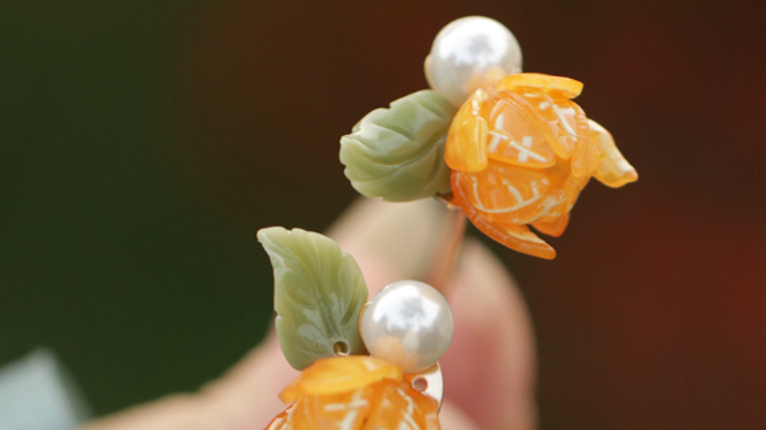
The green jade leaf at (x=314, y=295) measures 0.3 inches across.
